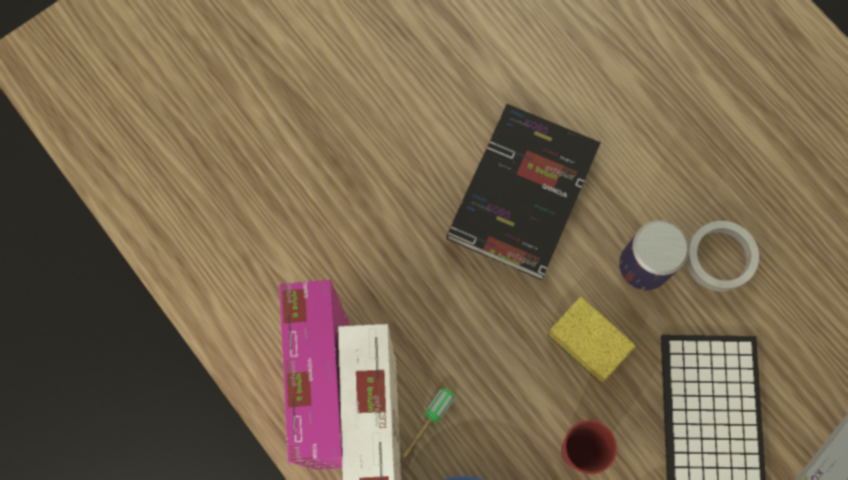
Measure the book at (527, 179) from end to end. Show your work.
Real size: about 22.0 cm
Edges: (493, 259), (552, 122)
Size in pixels = sqrt((552 - 493)^2 + (259 - 122)^2) = 149 px
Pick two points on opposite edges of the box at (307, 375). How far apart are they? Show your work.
Real size: about 6.0 cm
Edges: (284, 376), (339, 374)
Size in pixels = sqrt((339 - 284)^2 + (376 - 374)^2) = 55 px
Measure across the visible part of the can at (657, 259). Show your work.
Real size: about 7.0 cm
Edges: (634, 236), (672, 274)
Size in pixels = sqrt((672 - 634)^2 + (274 - 236)^2) = 54 px
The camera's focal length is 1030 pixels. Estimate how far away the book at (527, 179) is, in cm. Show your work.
Distance from the camera = focal length * real size / size in pixels = 1030 * 22.0 / 149 = 152.1 cm
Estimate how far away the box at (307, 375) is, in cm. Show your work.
Distance from the camera = focal length * real size / size in pixels = 1030 * 6.0 / 55 = 112.4 cm
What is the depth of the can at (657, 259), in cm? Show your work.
Distance from the camera = focal length * real size / size in pixels = 1030 * 7.0 / 54 = 133.5 cm
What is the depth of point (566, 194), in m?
1.453
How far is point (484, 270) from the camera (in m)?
1.453
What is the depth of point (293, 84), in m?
1.525
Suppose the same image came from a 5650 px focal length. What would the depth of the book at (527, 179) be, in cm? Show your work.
Distance from the camera = focal length * real size / size in pixels = 5650 * 22.0 / 149 = 834.2 cm
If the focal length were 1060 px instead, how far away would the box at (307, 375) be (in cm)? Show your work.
Distance from the camera = focal length * real size / size in pixels = 1060 * 6.0 / 55 = 115.6 cm
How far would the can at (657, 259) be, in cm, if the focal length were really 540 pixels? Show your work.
Distance from the camera = focal length * real size / size in pixels = 540 * 7.0 / 54 = 70.0 cm
